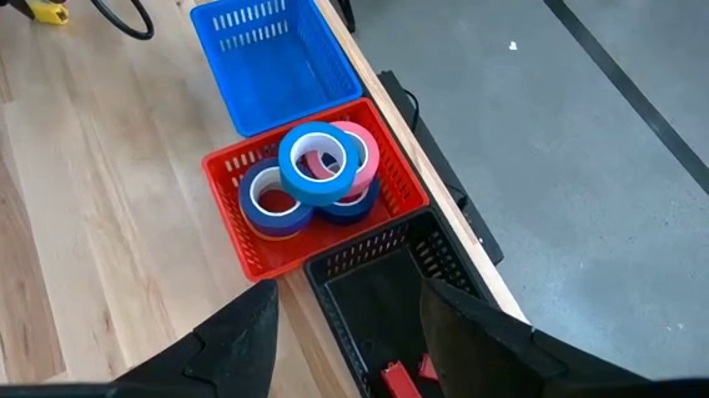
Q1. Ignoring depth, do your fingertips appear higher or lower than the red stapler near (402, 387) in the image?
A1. Higher

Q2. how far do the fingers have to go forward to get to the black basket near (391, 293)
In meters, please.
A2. 0.21 m

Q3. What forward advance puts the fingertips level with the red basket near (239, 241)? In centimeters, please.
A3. 19 cm

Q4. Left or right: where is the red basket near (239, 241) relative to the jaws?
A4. Left

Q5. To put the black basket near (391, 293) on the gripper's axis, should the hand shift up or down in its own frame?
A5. Down

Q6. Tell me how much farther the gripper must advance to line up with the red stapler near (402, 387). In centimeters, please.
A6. 15 cm

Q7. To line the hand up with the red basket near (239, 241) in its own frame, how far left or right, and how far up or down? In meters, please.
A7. 0.07 m to the left / 0.07 m down

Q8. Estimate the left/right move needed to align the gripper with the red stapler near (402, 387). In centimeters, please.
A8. 5 cm to the right

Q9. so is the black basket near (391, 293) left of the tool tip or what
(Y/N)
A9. N

